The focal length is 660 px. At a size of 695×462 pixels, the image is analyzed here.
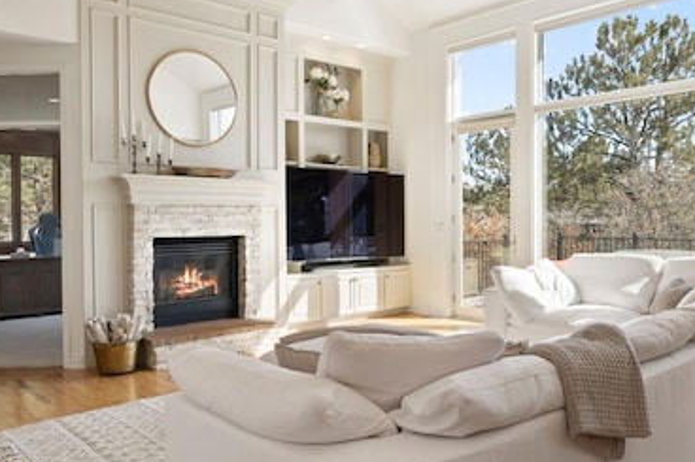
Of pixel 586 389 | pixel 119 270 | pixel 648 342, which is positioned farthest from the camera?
pixel 119 270

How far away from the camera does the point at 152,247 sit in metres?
5.37

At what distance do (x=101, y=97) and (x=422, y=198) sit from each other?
11.9 feet

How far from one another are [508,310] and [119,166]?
324 cm

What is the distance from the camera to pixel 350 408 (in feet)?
5.50

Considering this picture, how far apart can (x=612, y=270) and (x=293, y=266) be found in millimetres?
3159

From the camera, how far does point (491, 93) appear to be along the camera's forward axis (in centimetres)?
689

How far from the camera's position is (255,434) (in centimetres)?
182

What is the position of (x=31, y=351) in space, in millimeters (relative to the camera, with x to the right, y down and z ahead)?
(-2709, 1037, 5816)

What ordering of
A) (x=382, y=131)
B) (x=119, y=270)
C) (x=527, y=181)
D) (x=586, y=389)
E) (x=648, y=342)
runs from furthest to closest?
(x=382, y=131) → (x=527, y=181) → (x=119, y=270) → (x=648, y=342) → (x=586, y=389)

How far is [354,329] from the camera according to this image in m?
2.01

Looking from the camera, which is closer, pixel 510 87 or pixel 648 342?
pixel 648 342

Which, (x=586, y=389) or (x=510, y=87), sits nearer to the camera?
(x=586, y=389)

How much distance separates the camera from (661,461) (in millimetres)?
2383

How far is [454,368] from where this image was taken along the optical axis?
1.89 m

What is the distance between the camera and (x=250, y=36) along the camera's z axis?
6068mm

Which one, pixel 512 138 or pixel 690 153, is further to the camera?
pixel 512 138

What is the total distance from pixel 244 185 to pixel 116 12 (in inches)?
67.2

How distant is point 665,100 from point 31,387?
544 centimetres

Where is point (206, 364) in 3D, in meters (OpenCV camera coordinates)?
(-0.44, 0.42, 2.11)

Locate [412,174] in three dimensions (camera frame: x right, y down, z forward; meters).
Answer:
(0.76, -0.66, 7.54)

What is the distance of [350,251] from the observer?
714cm

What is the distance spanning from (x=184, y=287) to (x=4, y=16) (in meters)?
2.44
